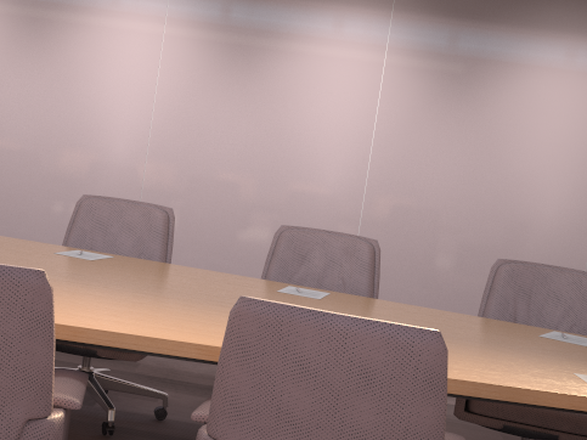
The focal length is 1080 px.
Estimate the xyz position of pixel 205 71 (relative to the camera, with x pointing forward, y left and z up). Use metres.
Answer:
(7.57, 0.62, 1.05)

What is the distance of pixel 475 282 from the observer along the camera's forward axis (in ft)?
25.1

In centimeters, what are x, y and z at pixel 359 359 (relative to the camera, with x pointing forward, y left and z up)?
(235, -14, -30)

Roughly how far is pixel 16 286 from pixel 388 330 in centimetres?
81

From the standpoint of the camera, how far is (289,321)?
93.0 inches

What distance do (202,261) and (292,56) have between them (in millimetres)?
1578

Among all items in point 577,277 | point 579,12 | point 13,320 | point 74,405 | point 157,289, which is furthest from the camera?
point 579,12

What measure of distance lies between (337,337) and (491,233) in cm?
543

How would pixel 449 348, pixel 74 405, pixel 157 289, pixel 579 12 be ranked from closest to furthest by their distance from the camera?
pixel 74 405 < pixel 449 348 < pixel 157 289 < pixel 579 12

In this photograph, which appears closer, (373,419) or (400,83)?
(373,419)

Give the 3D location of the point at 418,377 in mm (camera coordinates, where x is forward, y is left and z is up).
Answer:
(2371, -267, -339)

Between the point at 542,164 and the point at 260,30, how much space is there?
2.14 meters

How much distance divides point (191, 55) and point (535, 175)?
2514 mm

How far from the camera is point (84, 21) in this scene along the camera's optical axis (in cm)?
755

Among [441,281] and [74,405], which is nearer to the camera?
[74,405]

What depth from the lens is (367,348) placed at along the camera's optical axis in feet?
7.68

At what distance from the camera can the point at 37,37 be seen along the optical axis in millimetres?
7559

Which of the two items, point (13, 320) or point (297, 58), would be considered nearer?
point (13, 320)

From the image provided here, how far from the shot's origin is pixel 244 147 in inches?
299

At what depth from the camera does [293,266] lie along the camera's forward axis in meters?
4.89

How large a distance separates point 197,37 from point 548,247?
9.28ft

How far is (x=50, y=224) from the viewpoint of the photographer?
25.1 ft

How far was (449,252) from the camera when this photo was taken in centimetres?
763
